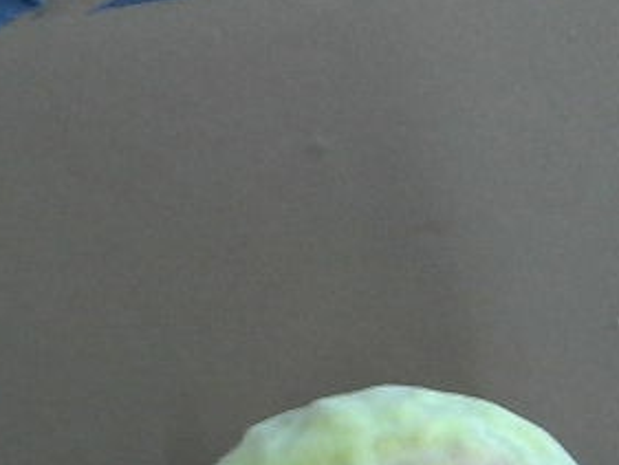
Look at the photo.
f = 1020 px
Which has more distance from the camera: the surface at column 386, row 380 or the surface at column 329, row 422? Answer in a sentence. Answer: For the surface at column 329, row 422 versus the surface at column 386, row 380, the deeper object is the surface at column 386, row 380.
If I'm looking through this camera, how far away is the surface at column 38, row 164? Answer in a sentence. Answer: The camera is separated from the surface at column 38, row 164 by 20.9 cm.
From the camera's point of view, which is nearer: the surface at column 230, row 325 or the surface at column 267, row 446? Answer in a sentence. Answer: Depth-wise, of the surface at column 230, row 325 and the surface at column 267, row 446, the nearer is the surface at column 267, row 446.
